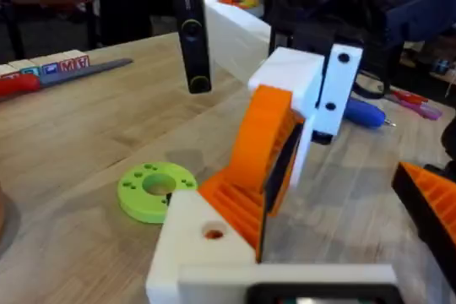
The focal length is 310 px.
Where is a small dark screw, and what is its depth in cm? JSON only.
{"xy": [343, 57], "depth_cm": 20.0}
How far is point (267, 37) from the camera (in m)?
0.238
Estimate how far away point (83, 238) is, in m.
0.304
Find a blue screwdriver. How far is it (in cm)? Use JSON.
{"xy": [363, 113], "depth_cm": 60.9}
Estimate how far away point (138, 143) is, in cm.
44.1
